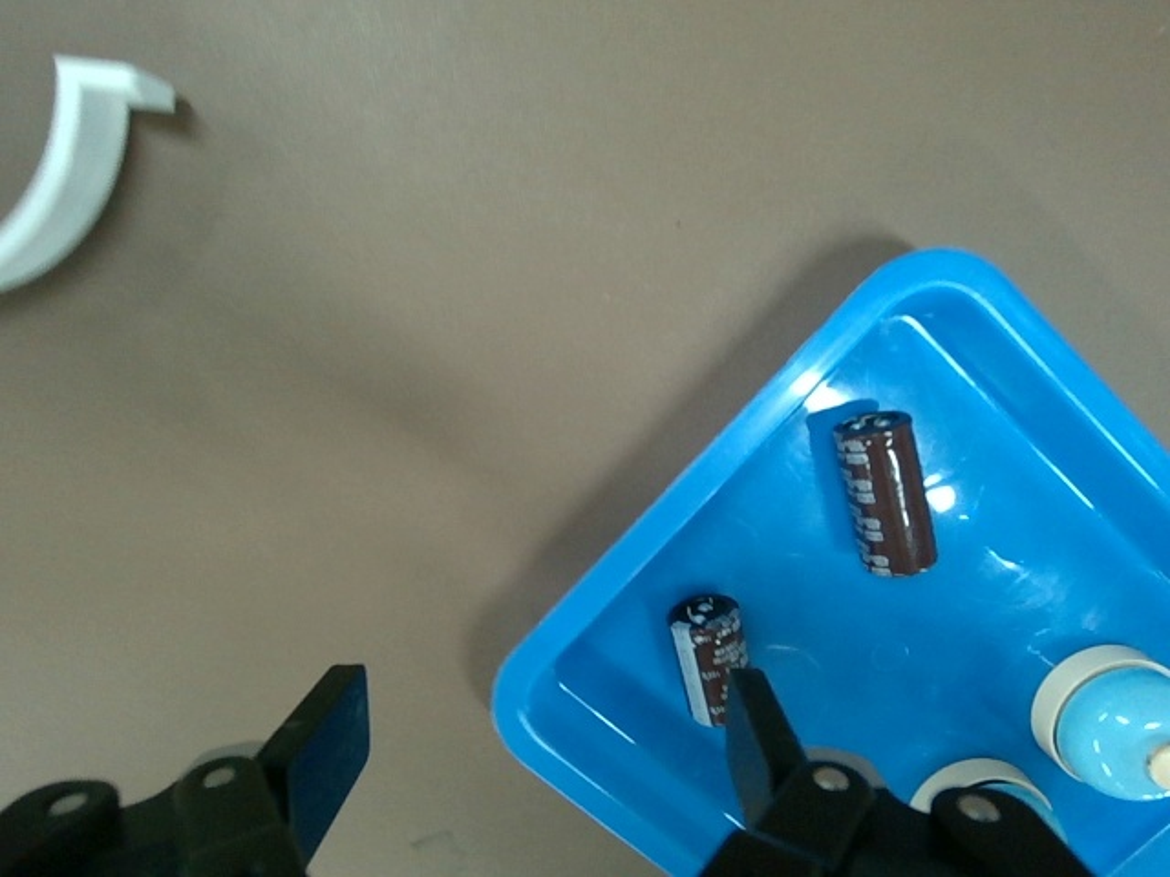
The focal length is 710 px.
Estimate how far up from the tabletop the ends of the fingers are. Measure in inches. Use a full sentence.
The tool tip's height over the tabletop is 5.4 in.

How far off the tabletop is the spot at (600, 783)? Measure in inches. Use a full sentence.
The spot at (600, 783) is 1.1 in above the tabletop.

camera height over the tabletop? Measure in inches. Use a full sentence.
The camera is 11.2 in above the tabletop.

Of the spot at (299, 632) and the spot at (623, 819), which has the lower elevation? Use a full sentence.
Of the spot at (299, 632) and the spot at (623, 819), the spot at (299, 632) is lower.

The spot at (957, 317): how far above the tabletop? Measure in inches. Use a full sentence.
Relative to the tabletop, the height of the spot at (957, 317) is 0.7 in.

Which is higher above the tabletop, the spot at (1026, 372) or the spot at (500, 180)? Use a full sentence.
The one that's higher is the spot at (1026, 372).

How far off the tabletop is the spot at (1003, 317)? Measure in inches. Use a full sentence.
The spot at (1003, 317) is 1.3 in above the tabletop.

